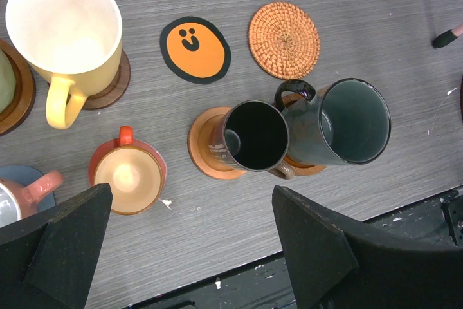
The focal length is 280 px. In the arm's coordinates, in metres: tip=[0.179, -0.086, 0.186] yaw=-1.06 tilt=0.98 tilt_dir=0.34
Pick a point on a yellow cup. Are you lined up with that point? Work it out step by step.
Yellow cup: at (64, 31)
Spot straight below the gripper: (161, 184)
Offset right in the image ≈ -0.092 m
Offset up in the image ≈ 0.141 m
Image right, in the arm's axes = (cos(yaw), sin(yaw)) = (cos(-1.06), sin(-1.06)) = (0.489, -0.872)
Image up, in the arm's axes = (-sin(yaw), cos(yaw)) = (0.872, 0.489)
Move = offset right * image right + offset up * image up = -0.092 * (0.489, -0.872) + 0.141 * (0.872, 0.489) = (0.078, 0.149) m
Target = tip + move = (0.179, -0.086) + (0.078, 0.149) = (0.257, 0.063) m
Distance to move = sqrt(0.078^2 + 0.149^2) = 0.168 m
Lined up (within 0.02 m)? 0.168 >= 0.02, so no
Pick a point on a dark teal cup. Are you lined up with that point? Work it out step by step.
Dark teal cup: at (339, 118)
Spot straight below the gripper: (161, 184)
Offset right in the image ≈ 0.227 m
Offset up in the image ≈ 0.082 m
Image right, in the arm's axes = (cos(yaw), sin(yaw)) = (cos(-1.06), sin(-1.06)) = (0.489, -0.872)
Image up, in the arm's axes = (-sin(yaw), cos(yaw)) = (0.872, 0.489)
Move = offset right * image right + offset up * image up = 0.227 * (0.489, -0.872) + 0.082 * (0.872, 0.489) = (0.183, -0.158) m
Target = tip + move = (0.179, -0.086) + (0.183, -0.158) = (0.362, -0.244) m
Distance to move = sqrt(0.183^2 + (-0.158)^2) = 0.242 m
Lined up (within 0.02 m)? 0.242 >= 0.02, so no
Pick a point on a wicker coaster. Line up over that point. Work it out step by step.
Wicker coaster: at (283, 35)
Spot straight below the gripper: (161, 184)
Offset right in the image ≈ 0.168 m
Offset up in the image ≈ 0.197 m
Image right, in the arm's axes = (cos(yaw), sin(yaw)) = (cos(-1.06), sin(-1.06)) = (0.489, -0.872)
Image up, in the arm's axes = (-sin(yaw), cos(yaw)) = (0.872, 0.489)
Move = offset right * image right + offset up * image up = 0.168 * (0.489, -0.872) + 0.197 * (0.872, 0.489) = (0.254, -0.050) m
Target = tip + move = (0.179, -0.086) + (0.254, -0.050) = (0.433, -0.136) m
Distance to move = sqrt(0.254^2 + (-0.050)^2) = 0.259 m
Lined up already (within 0.02 m)? 0.259 >= 0.02, so no
